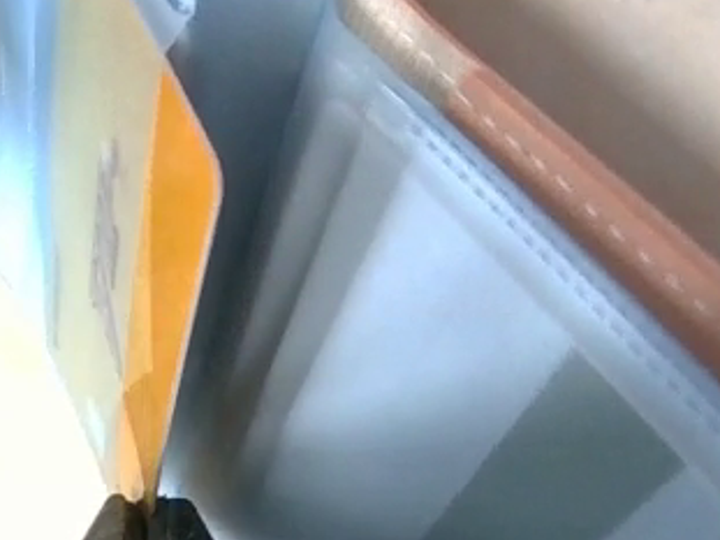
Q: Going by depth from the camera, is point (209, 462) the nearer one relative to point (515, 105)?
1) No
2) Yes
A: 1)
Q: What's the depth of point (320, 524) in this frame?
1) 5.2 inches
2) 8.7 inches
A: 1)
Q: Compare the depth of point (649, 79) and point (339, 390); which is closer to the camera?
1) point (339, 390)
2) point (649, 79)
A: 2)
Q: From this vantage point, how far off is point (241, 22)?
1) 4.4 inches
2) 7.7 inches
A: 1)
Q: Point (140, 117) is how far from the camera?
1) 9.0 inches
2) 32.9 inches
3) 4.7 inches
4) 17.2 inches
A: 3)
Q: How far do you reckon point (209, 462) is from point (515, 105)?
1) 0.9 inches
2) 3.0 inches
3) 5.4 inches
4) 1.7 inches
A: 2)
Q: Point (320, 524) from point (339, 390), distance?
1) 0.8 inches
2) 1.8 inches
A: 1)
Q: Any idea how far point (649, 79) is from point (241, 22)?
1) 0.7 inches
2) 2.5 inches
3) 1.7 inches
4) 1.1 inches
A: 3)
